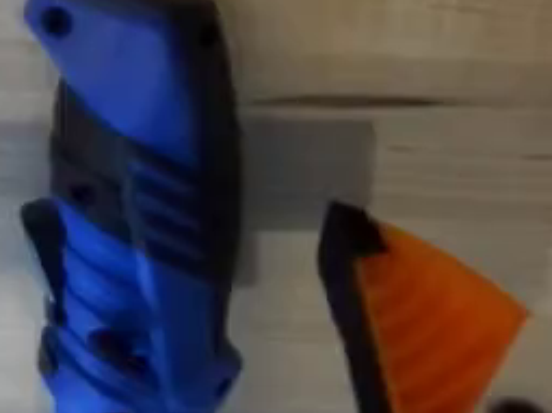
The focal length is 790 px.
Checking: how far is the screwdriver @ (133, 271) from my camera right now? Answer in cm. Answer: 18.6
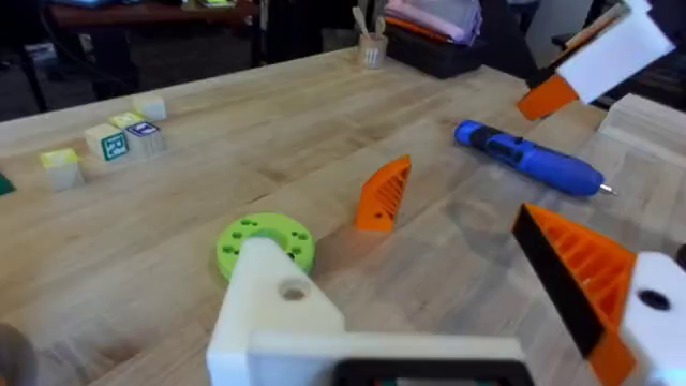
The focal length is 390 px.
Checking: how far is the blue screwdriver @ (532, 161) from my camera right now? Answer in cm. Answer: 53.2
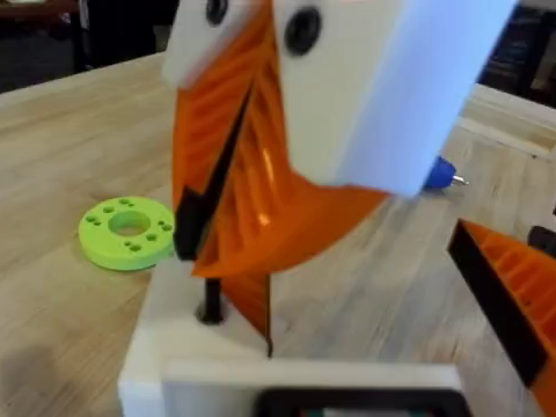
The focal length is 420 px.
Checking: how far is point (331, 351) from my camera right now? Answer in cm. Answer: 33.3
